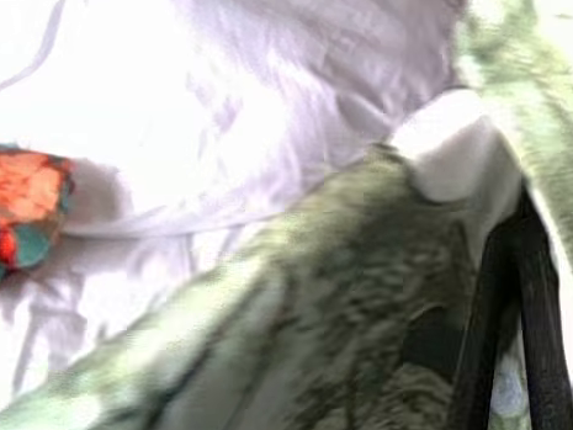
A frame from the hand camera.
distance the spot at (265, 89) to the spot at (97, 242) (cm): 26
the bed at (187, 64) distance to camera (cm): 92
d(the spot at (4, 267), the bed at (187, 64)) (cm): 28
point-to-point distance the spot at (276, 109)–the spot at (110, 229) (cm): 23
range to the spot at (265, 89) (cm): 95
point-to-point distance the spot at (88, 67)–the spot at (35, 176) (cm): 13
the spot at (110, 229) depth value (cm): 96
